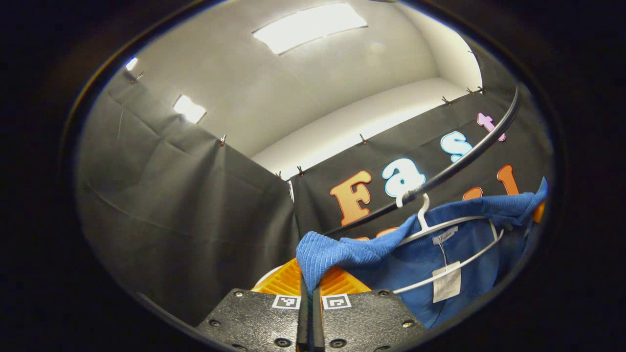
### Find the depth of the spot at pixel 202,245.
Roughly 44cm

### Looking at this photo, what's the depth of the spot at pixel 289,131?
Roughly 247cm

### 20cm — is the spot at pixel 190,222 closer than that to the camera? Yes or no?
No

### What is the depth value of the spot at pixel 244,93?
Roughly 160cm

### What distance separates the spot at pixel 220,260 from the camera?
Roughly 46cm

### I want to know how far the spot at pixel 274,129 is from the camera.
Roughly 235cm

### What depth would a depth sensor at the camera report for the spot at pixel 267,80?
Roughly 152cm

